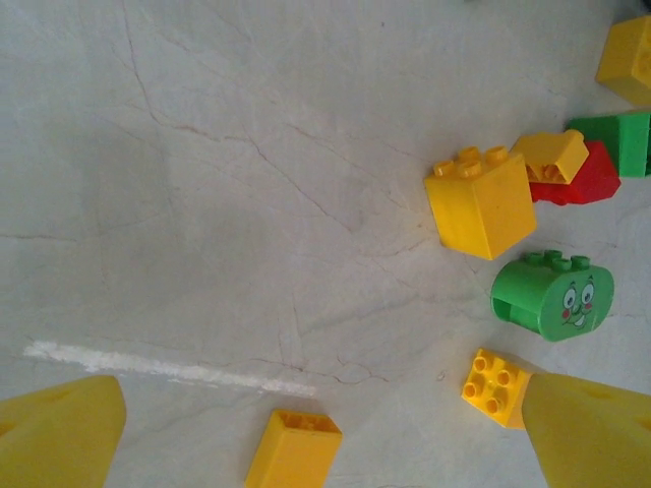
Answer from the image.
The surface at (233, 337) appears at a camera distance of 7 inches.
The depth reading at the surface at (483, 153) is 7 inches.
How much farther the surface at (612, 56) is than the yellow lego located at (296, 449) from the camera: 2 inches.
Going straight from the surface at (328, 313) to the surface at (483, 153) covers 4 inches.
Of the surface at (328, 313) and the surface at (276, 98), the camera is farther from the surface at (328, 313).
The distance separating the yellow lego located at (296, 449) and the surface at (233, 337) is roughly 2 inches.
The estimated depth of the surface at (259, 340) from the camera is 7 inches.
